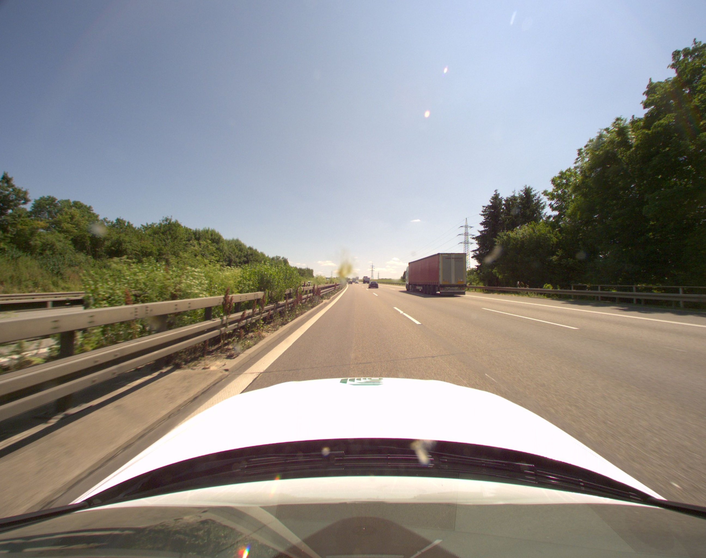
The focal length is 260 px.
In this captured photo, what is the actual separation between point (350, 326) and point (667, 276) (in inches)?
953

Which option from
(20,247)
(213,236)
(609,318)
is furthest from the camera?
(213,236)

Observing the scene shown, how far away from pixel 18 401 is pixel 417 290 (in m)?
33.4

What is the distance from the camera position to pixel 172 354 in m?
3.89

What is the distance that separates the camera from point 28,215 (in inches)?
943

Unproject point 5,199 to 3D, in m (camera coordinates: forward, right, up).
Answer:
(22.95, -30.64, 6.73)

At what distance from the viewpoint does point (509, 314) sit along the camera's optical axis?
1171cm

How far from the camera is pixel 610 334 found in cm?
733

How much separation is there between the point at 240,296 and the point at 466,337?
5.93 m

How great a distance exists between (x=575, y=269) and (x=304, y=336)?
25.5 meters

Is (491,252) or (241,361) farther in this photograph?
(491,252)

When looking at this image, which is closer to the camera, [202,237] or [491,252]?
[491,252]

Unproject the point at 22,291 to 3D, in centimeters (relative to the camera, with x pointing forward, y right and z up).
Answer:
(1986, -2525, -106)

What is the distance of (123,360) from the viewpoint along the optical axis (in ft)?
10.3

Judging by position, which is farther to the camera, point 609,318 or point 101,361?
point 609,318

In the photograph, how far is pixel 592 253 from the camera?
22644 mm

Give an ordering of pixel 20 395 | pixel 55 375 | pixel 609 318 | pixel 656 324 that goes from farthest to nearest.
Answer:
pixel 609 318
pixel 656 324
pixel 55 375
pixel 20 395

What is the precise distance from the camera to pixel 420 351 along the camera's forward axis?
19.0ft

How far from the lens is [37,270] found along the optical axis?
2270 cm

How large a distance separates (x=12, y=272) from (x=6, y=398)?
102 ft

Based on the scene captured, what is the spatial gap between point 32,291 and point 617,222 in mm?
44727

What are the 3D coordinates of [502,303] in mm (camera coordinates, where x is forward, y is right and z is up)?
(17309, 9493, -1664)

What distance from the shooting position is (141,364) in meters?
3.31
